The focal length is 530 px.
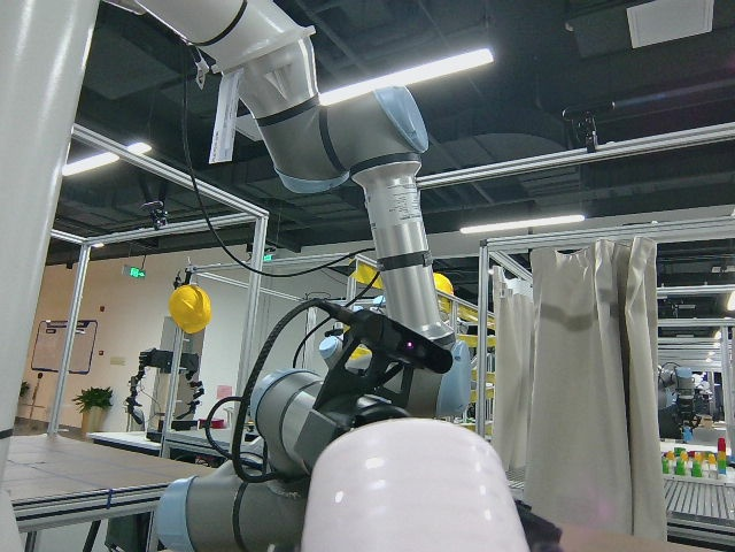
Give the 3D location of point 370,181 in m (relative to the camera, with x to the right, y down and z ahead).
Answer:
(0.002, -0.145, 0.827)

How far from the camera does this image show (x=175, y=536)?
587 millimetres

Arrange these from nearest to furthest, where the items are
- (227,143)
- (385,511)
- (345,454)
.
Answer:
1. (385,511)
2. (345,454)
3. (227,143)

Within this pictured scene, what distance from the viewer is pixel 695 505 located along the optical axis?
1.749m

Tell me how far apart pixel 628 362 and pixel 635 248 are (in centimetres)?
37.9

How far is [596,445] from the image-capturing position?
1.718 meters

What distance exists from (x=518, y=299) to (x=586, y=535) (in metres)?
1.348

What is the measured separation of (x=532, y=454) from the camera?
1.867 meters

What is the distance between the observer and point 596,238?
1.913 metres

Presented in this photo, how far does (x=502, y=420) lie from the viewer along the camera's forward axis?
2310 millimetres

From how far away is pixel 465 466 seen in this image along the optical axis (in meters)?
0.236

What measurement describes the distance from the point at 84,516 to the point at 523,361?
173.5 centimetres

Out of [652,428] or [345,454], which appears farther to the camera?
[652,428]

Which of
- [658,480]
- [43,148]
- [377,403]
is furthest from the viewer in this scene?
[658,480]

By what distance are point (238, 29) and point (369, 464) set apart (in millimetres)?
674

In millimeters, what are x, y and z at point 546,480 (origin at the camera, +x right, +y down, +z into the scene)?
(605, 703, 1815)

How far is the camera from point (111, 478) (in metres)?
1.523

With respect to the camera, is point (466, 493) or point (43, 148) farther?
point (43, 148)

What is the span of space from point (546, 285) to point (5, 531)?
1.815m

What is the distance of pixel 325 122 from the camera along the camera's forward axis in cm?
82.9

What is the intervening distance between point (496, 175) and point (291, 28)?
86.5cm

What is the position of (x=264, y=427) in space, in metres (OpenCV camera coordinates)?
(-0.109, 0.160, 0.558)

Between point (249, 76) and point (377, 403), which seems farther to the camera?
point (249, 76)
